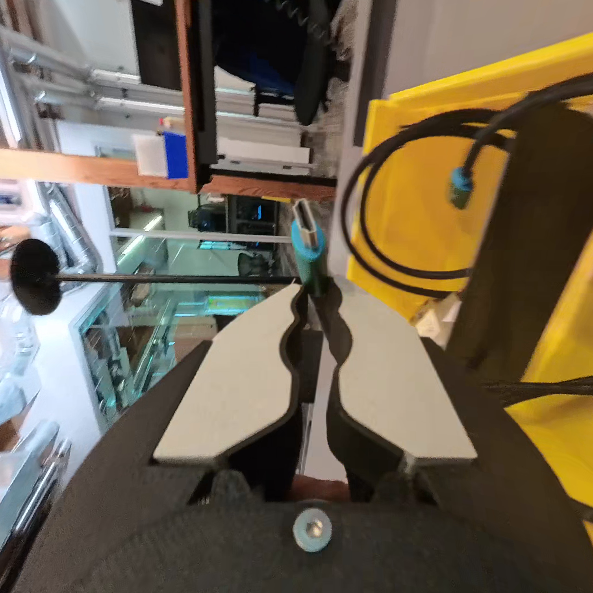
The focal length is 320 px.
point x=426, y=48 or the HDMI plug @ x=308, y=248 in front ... the HDMI plug @ x=308, y=248
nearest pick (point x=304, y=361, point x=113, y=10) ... point x=304, y=361
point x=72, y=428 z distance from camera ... 3.58 m
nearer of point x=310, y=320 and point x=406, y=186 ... point x=406, y=186
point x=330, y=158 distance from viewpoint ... 3.25 m
